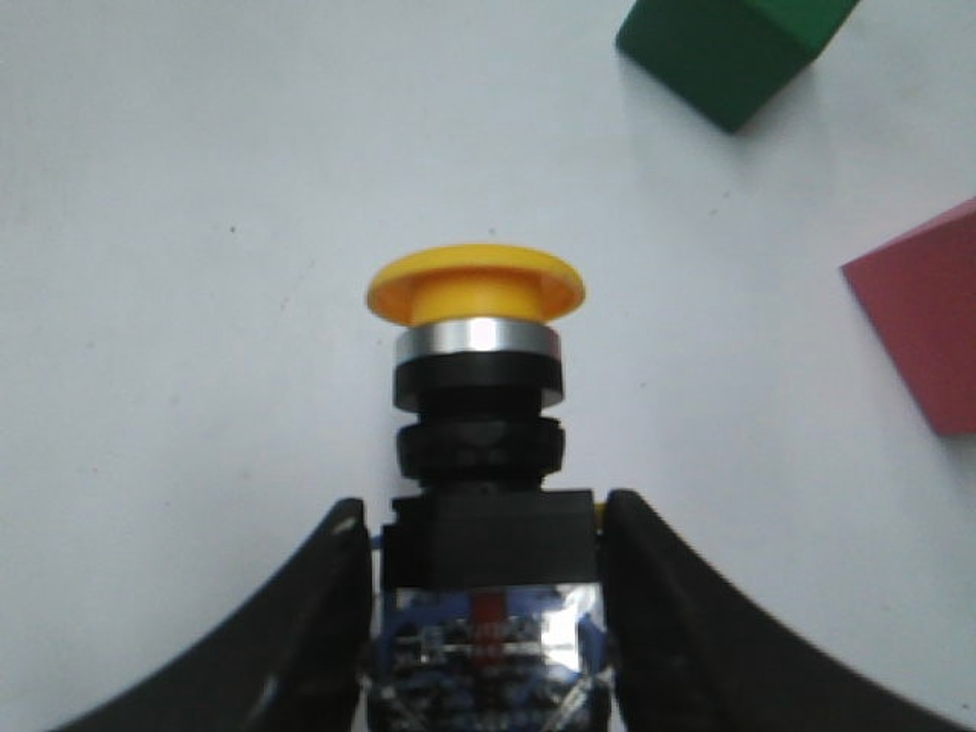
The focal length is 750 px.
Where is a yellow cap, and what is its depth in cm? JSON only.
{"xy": [465, 281], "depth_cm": 11.3}
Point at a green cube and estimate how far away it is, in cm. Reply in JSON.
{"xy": [726, 54], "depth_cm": 21.4}
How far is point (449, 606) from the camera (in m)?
0.102
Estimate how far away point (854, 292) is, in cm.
23.7
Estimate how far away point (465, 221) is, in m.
0.220
